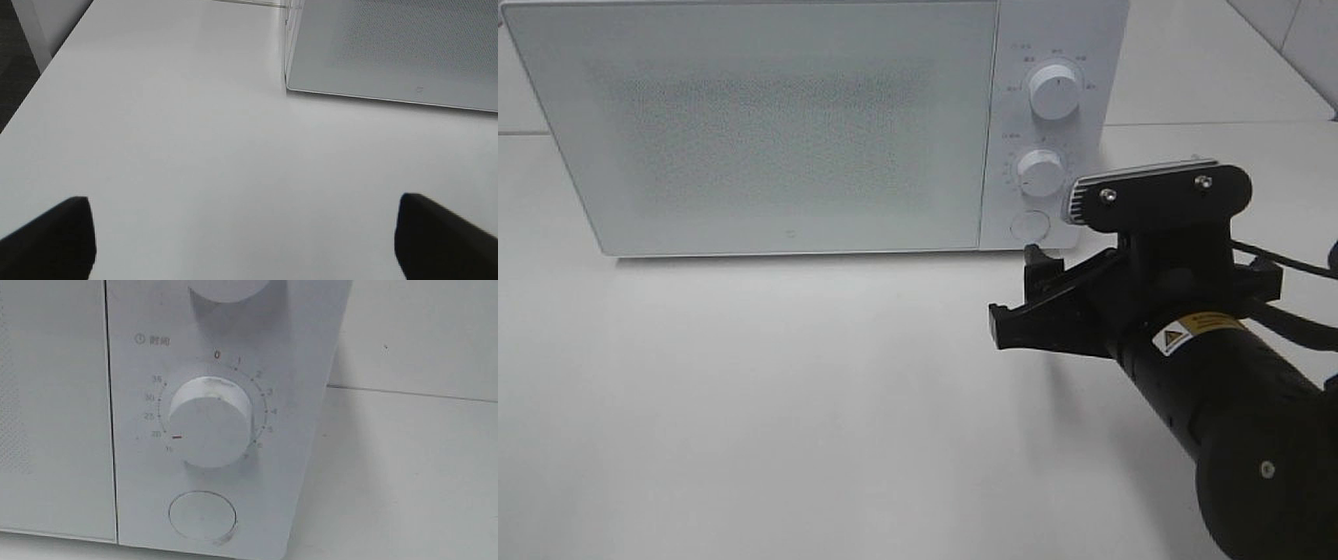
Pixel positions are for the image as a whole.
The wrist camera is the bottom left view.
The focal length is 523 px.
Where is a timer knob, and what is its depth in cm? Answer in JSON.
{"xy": [211, 422], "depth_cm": 21.9}
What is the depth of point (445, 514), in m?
0.371
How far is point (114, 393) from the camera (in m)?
0.236
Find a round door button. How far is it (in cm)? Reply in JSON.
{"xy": [203, 518], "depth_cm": 27.3}
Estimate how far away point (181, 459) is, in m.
0.252
